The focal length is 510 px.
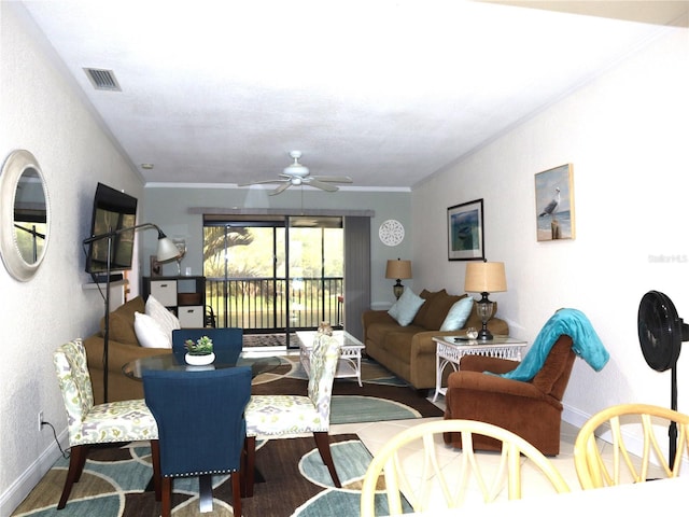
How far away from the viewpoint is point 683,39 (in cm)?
290

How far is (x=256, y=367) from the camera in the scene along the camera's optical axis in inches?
116

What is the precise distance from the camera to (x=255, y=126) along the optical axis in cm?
467

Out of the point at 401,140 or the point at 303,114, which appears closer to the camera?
the point at 303,114

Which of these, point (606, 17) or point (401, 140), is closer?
point (606, 17)

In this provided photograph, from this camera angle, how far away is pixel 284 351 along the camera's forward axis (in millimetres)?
7664

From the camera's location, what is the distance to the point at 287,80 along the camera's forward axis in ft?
11.8

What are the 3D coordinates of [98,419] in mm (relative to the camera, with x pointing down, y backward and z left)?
(847, -2709, 1294)

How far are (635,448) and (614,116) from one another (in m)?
2.19

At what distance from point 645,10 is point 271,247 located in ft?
21.9

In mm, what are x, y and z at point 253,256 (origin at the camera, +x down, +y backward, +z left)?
(-27, -8531, 1507)

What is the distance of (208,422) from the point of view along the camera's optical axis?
7.46ft

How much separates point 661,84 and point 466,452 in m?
2.78

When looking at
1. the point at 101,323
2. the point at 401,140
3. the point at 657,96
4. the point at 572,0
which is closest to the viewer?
the point at 572,0

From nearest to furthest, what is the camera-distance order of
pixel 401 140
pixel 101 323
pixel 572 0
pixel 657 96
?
pixel 572 0
pixel 657 96
pixel 101 323
pixel 401 140

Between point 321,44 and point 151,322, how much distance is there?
8.36 ft

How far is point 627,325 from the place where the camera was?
3402 mm

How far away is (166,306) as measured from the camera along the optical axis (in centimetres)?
684

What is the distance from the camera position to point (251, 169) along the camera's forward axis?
657 cm

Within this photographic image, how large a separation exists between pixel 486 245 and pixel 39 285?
13.6 feet

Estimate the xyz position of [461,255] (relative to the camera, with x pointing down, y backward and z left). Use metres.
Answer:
(-0.03, -6.12, -1.39)

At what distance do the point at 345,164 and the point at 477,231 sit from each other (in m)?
1.82

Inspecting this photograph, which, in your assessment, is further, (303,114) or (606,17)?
(303,114)
